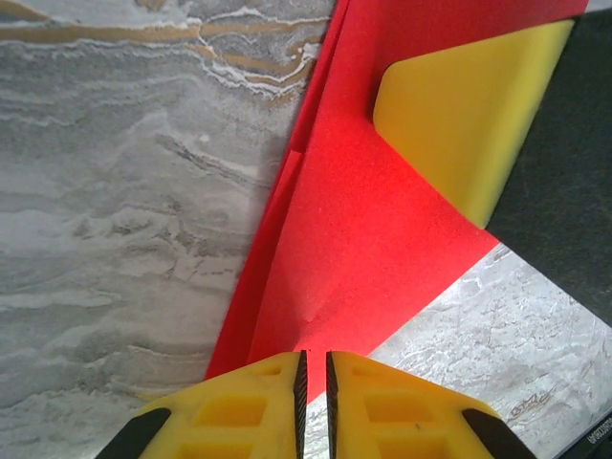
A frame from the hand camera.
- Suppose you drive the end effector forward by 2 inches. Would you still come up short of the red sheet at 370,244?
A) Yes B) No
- B
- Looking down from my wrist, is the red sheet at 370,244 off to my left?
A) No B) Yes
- A
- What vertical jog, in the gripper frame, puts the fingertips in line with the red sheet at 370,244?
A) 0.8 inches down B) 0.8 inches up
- B
